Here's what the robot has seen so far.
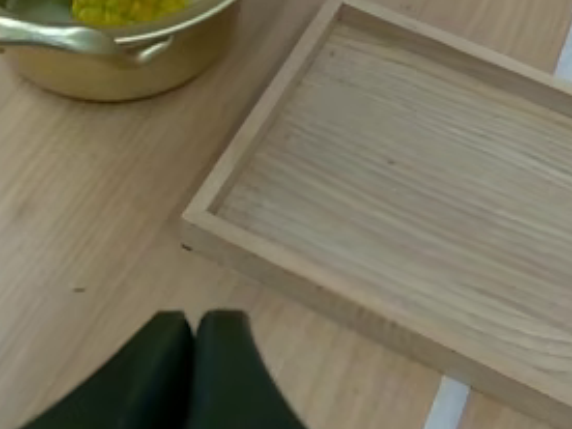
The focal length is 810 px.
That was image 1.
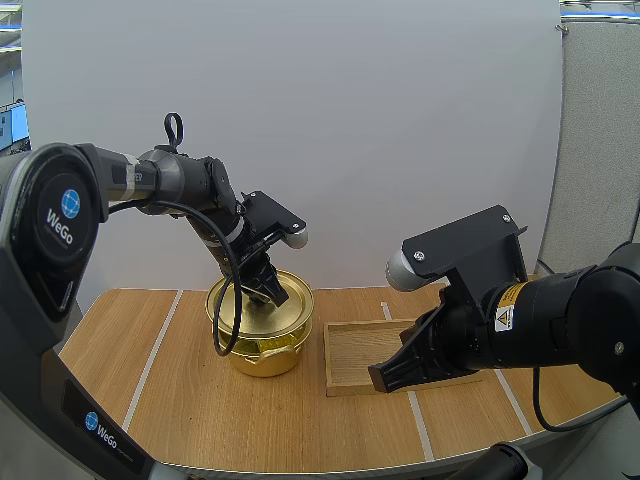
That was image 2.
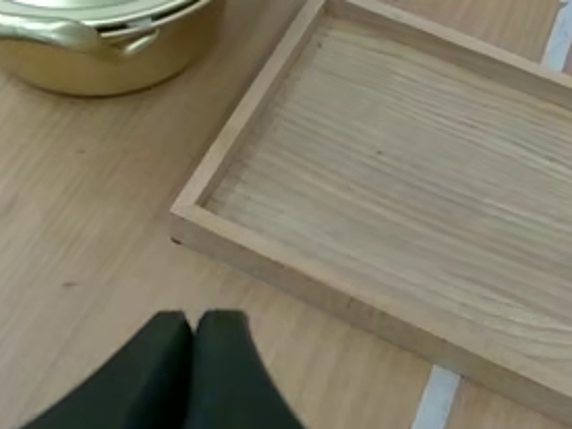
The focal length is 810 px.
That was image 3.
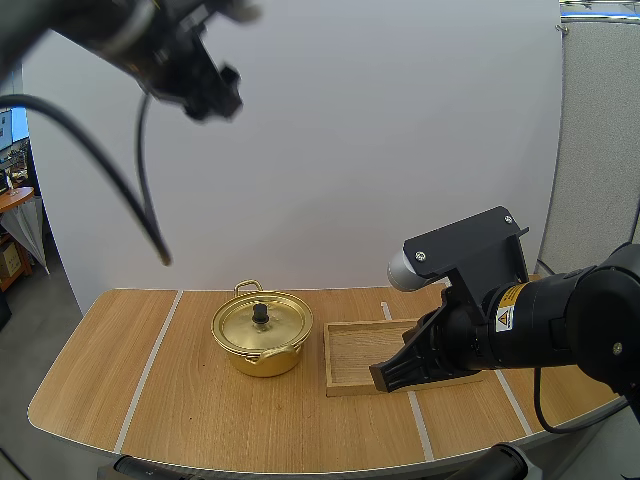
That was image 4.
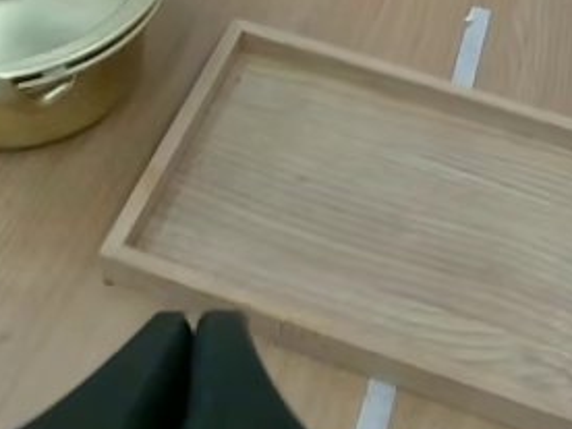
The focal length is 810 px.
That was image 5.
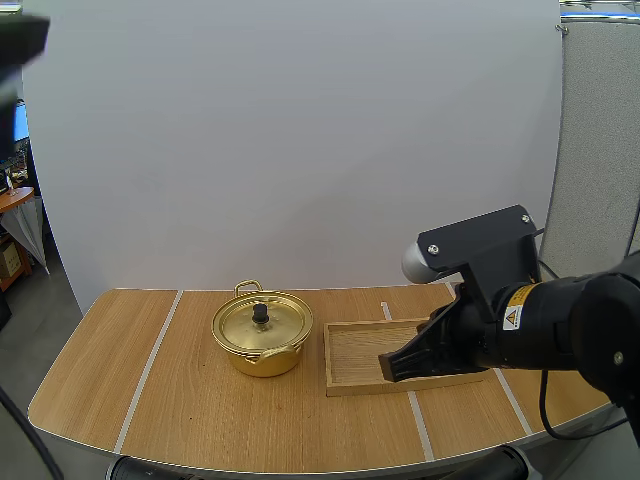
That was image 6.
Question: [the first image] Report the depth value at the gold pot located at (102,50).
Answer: 0.326 meters

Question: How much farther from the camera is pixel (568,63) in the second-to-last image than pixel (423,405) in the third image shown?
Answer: 0.131 meters

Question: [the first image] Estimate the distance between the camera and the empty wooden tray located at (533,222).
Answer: 0.371 meters

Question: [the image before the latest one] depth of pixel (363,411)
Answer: 0.344 meters

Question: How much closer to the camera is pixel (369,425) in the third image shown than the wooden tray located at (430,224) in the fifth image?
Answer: 0.058 meters

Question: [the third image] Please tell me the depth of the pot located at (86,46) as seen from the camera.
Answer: 0.325 meters

